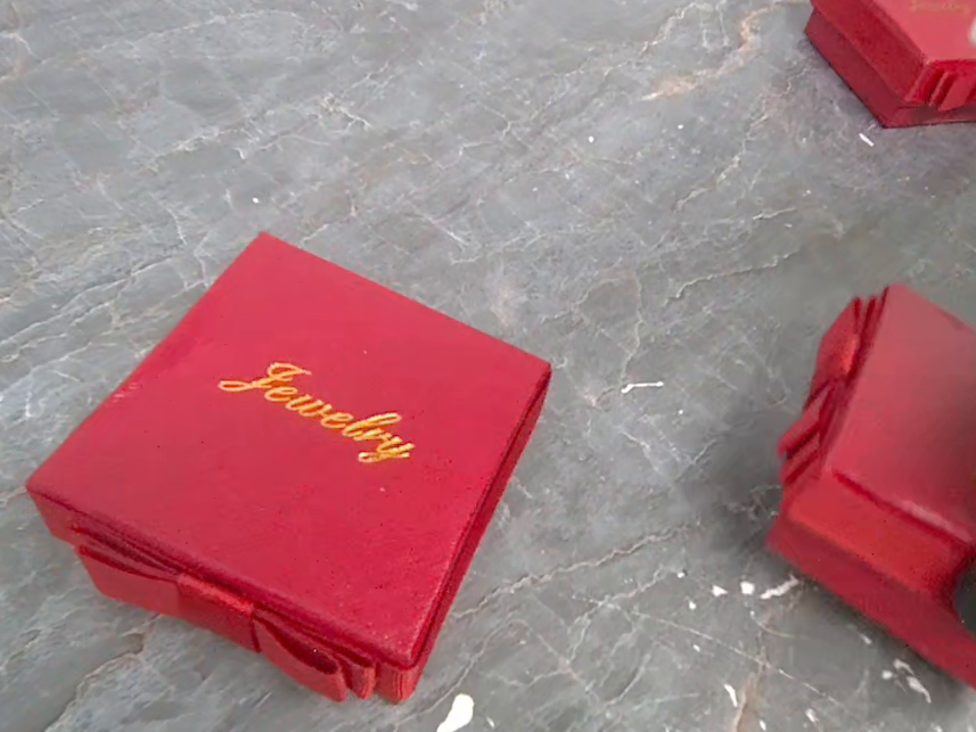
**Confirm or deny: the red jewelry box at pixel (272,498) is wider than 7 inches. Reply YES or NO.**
NO.

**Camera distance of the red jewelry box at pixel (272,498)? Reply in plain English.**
The camera is separated from the red jewelry box at pixel (272,498) by 6.4 inches.

